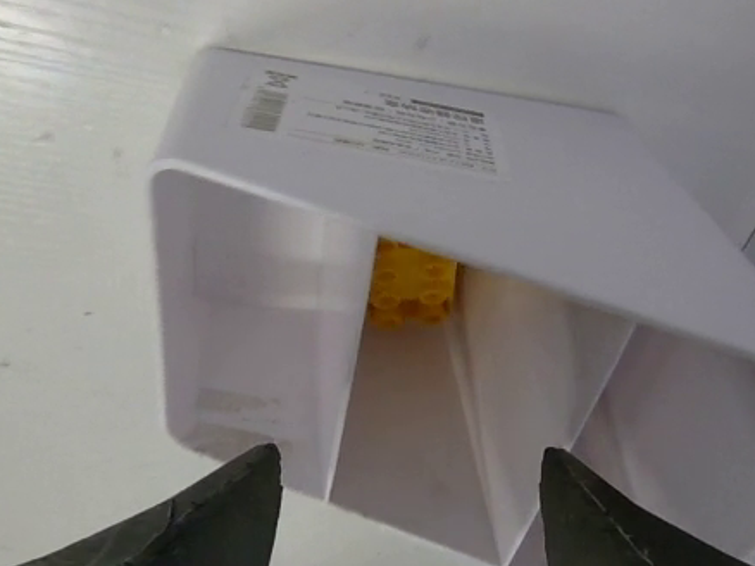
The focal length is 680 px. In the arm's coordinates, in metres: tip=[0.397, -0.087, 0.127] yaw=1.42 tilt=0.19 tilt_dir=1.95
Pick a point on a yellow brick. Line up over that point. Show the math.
Yellow brick: pixel (412, 285)
Going straight down, the gripper lands at: (363, 193)
Error right in the picture ~ 0.013 m
Error up in the picture ~ -0.022 m
Picture right, in the arm's axes = (cos(yaw), sin(yaw)) = (cos(1.42), sin(1.42)) = (0.150, 0.989)
Picture up, in the arm's axes = (-sin(yaw), cos(yaw)) = (-0.989, 0.150)
Move = error right * picture right + error up * picture up = 0.013 * (0.150, 0.989) + (-0.022) * (-0.989, 0.150) = (0.024, 0.010) m
Goal = tip + move = (0.397, -0.087) + (0.024, 0.010) = (0.421, -0.077) m
Distance to move = sqrt(0.024**2 + 0.010**2) = 0.026 m
Lined up before the move (within 0.02 m)? 0.026 >= 0.02, so no
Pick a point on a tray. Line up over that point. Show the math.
Tray: pixel (385, 147)
Going straight down, the gripper lands at: (363, 193)
Error right in the picture ~ 0.005 m
Error up in the picture ~ 0.042 m
Picture right, in the arm's axes = (cos(yaw), sin(yaw)) = (cos(1.42), sin(1.42)) = (0.150, 0.989)
Picture up, in the arm's axes = (-sin(yaw), cos(yaw)) = (-0.989, 0.150)
Move = error right * picture right + error up * picture up = 0.005 * (0.150, 0.989) + 0.042 * (-0.989, 0.150) = (-0.041, 0.011) m
Goal = tip + move = (0.397, -0.087) + (-0.041, 0.011) = (0.356, -0.076) m
Distance to move = sqrt((-0.041)**2 + 0.011**2) = 0.042 m
Lined up before the move (within 0.02 m)? 0.042 >= 0.02, so no
